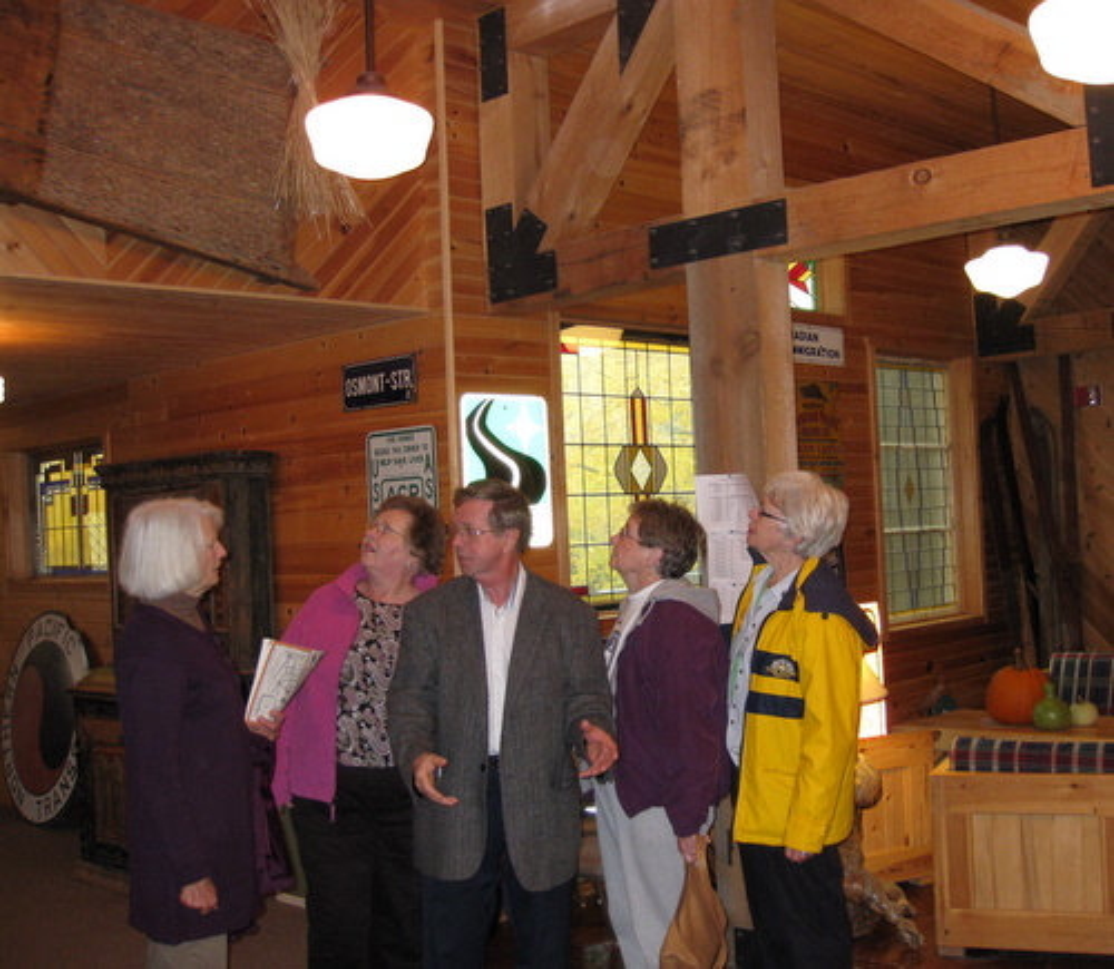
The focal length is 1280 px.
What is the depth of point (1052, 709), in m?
5.83
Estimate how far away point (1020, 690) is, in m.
6.21
